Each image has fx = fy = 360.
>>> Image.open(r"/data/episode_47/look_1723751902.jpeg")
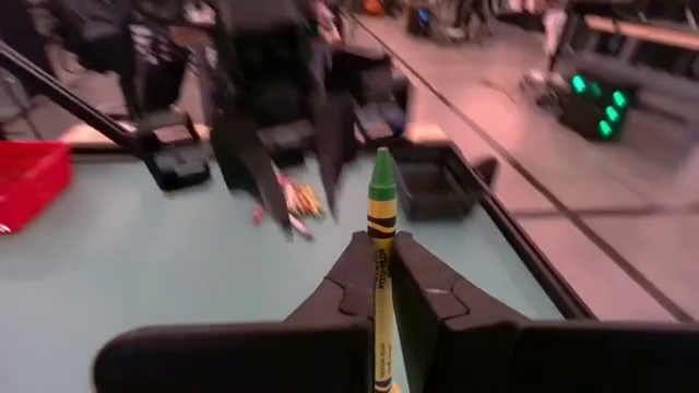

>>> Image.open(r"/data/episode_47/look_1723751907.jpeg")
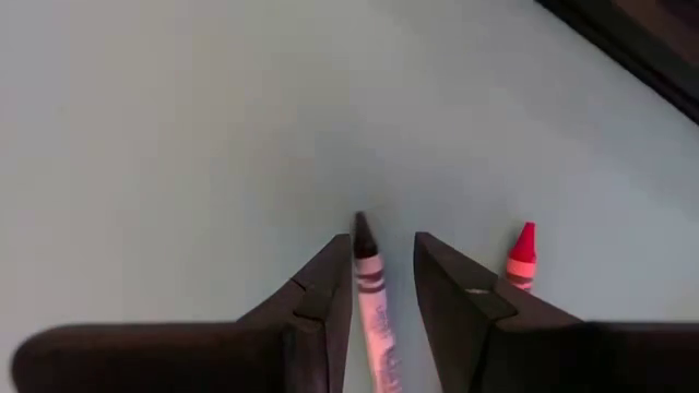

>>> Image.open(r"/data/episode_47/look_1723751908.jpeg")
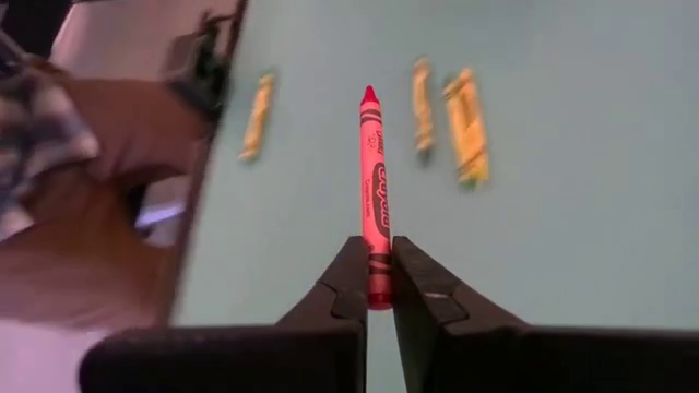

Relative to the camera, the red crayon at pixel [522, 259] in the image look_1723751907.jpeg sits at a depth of 4.5 inches.
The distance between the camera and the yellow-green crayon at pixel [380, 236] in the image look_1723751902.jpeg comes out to 3.9 inches.
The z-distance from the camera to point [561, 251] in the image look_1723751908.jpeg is 8.3 inches.
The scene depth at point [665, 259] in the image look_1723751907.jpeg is 4.8 inches.
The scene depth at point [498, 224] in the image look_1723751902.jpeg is 19.3 inches.
